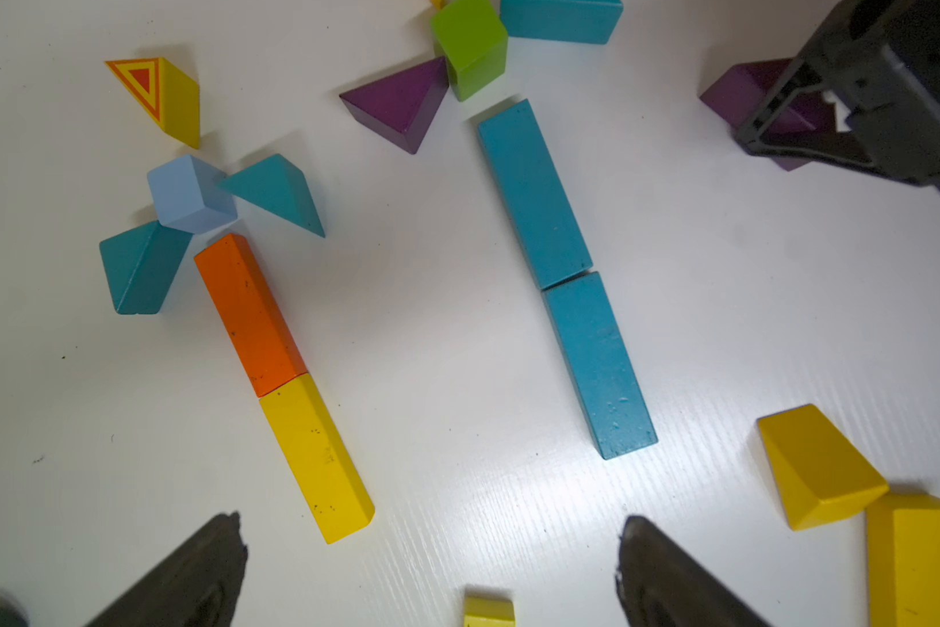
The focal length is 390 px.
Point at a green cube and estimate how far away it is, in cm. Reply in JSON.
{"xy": [468, 39], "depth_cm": 18.9}
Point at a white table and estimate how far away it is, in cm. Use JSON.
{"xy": [716, 331], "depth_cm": 20.6}
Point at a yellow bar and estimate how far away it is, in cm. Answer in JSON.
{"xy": [318, 457], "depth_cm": 22.4}
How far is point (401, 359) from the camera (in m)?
0.230
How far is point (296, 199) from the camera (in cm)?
20.9
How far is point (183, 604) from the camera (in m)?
0.073
